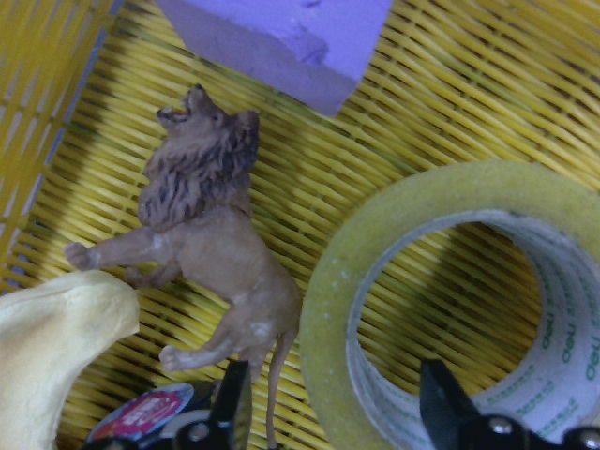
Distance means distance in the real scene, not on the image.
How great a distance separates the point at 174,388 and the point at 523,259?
154 mm

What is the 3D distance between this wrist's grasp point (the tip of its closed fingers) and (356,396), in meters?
0.03

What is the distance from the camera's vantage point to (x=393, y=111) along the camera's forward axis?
0.585 feet

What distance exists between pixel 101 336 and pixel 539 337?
0.555 ft

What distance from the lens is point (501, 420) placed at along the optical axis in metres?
0.11

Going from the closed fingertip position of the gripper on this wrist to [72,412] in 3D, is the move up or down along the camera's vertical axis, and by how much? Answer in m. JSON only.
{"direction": "down", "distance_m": 0.022}

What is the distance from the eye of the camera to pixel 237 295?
0.510 feet

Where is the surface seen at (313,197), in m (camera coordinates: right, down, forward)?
(0.005, -0.012, 0.181)

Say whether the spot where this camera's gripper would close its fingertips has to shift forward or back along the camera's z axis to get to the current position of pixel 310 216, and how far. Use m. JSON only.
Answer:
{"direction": "forward", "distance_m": 0.021}

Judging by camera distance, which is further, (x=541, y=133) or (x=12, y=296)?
(x=541, y=133)

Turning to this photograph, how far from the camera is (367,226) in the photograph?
129 millimetres

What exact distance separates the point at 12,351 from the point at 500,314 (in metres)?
0.18

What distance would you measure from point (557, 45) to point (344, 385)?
15.7 centimetres

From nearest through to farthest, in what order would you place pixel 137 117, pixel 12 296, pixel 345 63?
pixel 345 63 < pixel 12 296 < pixel 137 117

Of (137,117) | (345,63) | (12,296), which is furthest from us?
(137,117)

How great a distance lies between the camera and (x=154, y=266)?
0.575ft

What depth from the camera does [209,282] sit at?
0.15m

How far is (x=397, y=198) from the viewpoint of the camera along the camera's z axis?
12.8cm

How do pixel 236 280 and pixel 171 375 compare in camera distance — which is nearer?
pixel 236 280

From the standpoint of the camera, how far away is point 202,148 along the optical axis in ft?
0.48

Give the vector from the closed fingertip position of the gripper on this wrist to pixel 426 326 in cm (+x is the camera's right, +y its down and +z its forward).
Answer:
(4.1, -1.5, 2.6)

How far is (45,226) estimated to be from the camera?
18.0 cm

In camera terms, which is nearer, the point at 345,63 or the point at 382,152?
the point at 345,63

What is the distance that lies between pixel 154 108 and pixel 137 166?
0.02 metres

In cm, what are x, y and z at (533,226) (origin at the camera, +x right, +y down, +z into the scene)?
(7.0, 0.0, 13.1)

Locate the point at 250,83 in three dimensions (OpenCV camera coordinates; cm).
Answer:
(-2.0, -5.7, 17.4)

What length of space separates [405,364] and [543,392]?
0.05 meters
